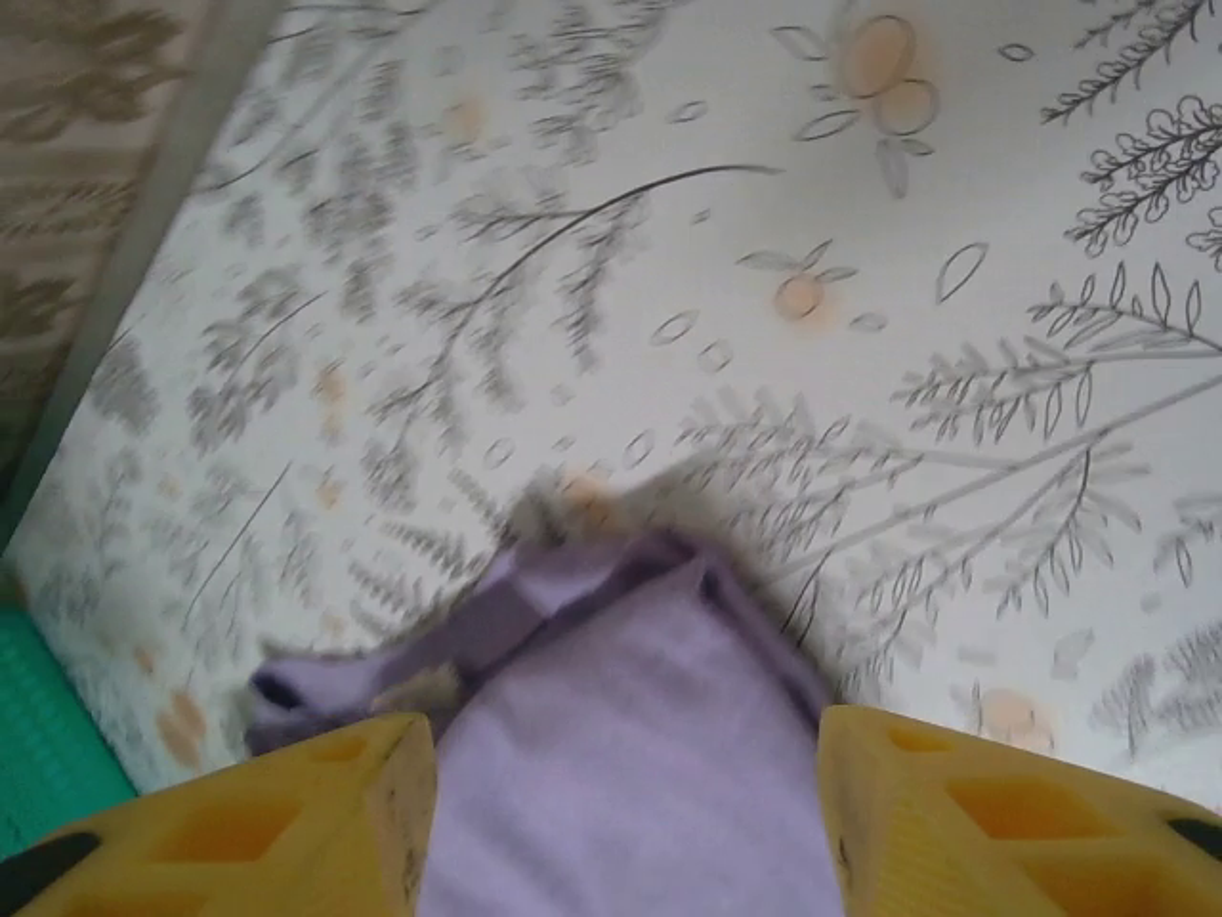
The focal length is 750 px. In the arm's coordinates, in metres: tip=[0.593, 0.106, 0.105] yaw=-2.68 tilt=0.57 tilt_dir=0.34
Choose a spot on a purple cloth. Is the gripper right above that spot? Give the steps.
Purple cloth: at (625, 763)
Spot straight below the gripper: (831, 501)
Gap right in the picture ≈ -0.038 m
Gap up in the picture ≈ -0.070 m
Picture right, in the arm's axes = (cos(yaw), sin(yaw)) = (cos(-2.68), sin(-2.68)) = (-0.895, -0.445)
Picture up, in the arm's axes = (-sin(yaw), cos(yaw)) = (0.445, -0.895)
Move = gap right * picture right + gap up * picture up = -0.038 * (-0.895, -0.445) + (-0.070) * (0.445, -0.895) = (0.003, 0.080) m
New position = tip + move = (0.593, 0.106) + (0.003, 0.080) = (0.596, 0.186) m
Distance to move = sqrt(0.003^2 + 0.080^2) = 0.080 m
Lined up (within 0.02 m)? 0.080 >= 0.02, so no
